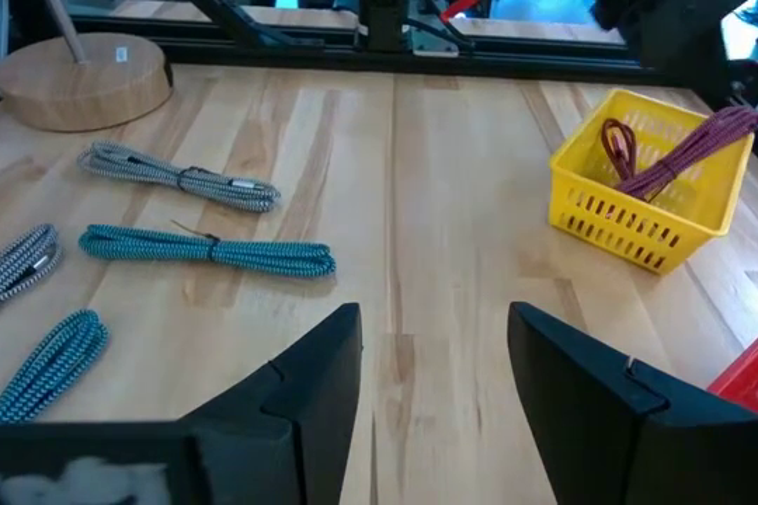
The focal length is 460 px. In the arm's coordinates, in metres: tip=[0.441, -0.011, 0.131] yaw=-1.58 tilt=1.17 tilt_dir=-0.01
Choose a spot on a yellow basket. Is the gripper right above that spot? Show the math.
Yellow basket: at (652, 232)
Where the gripper would land: below the picture
Gap right in the picture ≈ 0.154 m
Gap up in the picture ≈ 0.159 m
Picture right, in the arm's axes = (cos(yaw), sin(yaw)) = (cos(-1.58), sin(-1.58)) = (-0.009, -1.000)
Picture up, in the arm's axes = (-sin(yaw), cos(yaw)) = (1.000, -0.009)
Move = gap right × picture right + gap up × picture up = 0.154 × (-0.009, -1.000) + 0.159 × (1.000, -0.009) = (0.158, -0.155) m
New position = tip + move = (0.441, -0.011) + (0.158, -0.155) = (0.599, -0.166) m
Distance to move = √(0.158² + (-0.155)²) = 0.221 m
Lined up (within 0.02 m)? 0.221 ≥ 0.02, so no
